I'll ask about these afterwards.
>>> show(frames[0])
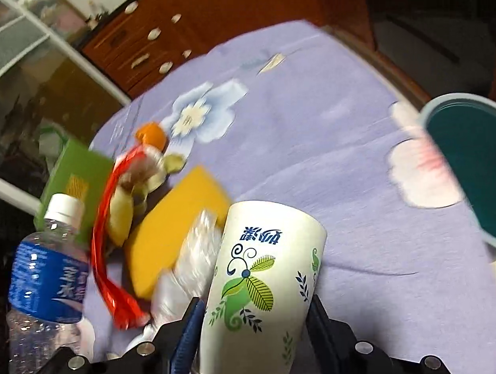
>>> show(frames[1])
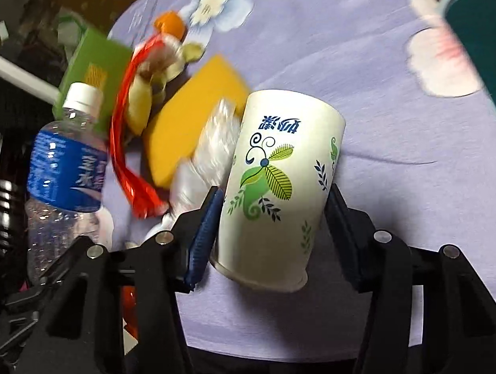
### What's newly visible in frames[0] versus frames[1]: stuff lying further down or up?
Up

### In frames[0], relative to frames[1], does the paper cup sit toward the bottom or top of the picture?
Bottom

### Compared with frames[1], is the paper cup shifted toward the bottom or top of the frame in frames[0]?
Bottom

